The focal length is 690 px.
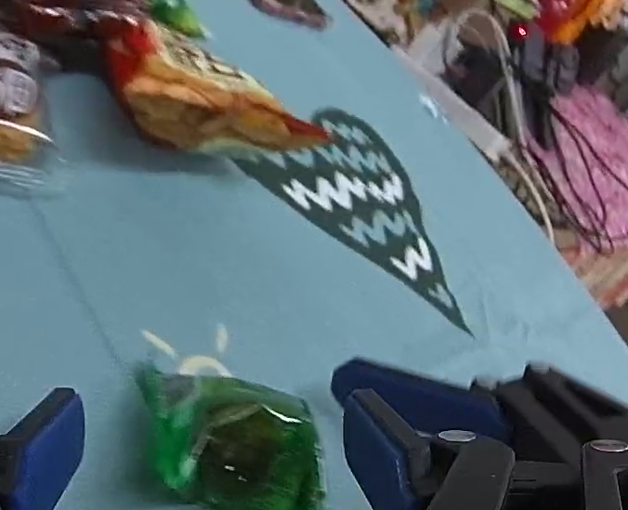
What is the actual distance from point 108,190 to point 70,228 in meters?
0.03

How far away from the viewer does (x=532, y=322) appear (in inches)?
15.56

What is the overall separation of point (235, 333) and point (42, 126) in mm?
95

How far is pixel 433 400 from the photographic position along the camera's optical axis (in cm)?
20.8

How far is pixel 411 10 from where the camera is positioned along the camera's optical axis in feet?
2.98

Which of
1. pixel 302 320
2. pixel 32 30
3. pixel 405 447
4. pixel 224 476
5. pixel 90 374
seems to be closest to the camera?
pixel 405 447

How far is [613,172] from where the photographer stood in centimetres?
142.8

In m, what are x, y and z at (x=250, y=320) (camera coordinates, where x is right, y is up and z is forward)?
(-0.022, -0.023, 0.243)

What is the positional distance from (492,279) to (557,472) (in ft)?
1.00

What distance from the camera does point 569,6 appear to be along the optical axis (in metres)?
1.61

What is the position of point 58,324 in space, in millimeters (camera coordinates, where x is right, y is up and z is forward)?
(-73, -20, 189)

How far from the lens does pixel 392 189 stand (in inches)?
15.33

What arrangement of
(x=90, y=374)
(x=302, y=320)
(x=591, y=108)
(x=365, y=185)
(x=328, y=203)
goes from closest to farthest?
(x=90, y=374)
(x=302, y=320)
(x=328, y=203)
(x=365, y=185)
(x=591, y=108)

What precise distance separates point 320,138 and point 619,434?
0.16 m

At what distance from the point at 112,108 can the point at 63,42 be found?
0.129ft

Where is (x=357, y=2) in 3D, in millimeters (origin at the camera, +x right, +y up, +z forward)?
(65, 340, 897)

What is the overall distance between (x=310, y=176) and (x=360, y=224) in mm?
34

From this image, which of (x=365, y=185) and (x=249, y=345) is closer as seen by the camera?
(x=249, y=345)

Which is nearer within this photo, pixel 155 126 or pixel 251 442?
pixel 251 442

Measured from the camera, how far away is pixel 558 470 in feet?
0.33

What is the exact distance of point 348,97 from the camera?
1.472 ft

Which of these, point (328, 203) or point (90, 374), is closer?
point (90, 374)

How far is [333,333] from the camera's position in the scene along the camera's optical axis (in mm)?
269
